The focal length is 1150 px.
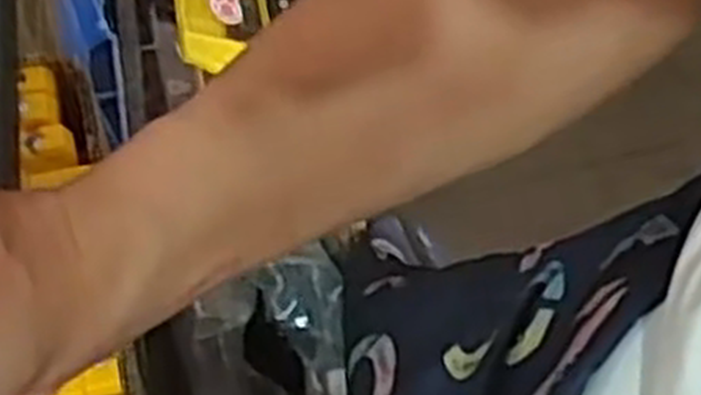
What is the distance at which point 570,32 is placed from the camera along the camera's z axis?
331mm

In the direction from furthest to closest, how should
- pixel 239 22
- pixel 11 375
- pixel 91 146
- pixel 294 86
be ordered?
pixel 239 22 → pixel 91 146 → pixel 294 86 → pixel 11 375

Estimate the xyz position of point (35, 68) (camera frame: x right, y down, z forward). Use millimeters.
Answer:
(-155, -64, 565)

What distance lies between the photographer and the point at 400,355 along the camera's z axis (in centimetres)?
55.4

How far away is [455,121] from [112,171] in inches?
3.85

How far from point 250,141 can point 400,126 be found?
4.5cm

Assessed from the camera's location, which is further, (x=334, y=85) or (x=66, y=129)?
(x=66, y=129)

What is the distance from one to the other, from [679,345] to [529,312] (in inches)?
7.15

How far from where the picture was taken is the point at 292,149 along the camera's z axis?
1.014ft

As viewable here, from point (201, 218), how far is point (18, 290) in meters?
0.05

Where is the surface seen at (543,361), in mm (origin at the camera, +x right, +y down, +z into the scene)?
(78, 66, 473)

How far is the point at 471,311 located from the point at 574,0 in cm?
22.6

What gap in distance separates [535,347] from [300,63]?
0.21 meters

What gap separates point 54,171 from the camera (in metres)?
0.54

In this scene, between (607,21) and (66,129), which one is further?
(66,129)

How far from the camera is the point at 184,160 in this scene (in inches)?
11.83

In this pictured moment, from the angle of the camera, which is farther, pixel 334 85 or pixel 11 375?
pixel 334 85

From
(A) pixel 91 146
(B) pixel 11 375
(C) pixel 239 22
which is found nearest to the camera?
(B) pixel 11 375

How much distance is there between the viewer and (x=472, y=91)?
328 millimetres

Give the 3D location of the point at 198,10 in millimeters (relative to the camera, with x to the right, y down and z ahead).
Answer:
(-126, -155, 944)

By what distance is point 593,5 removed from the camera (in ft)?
1.09

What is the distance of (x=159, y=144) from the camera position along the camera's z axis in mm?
304

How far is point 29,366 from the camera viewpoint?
276mm
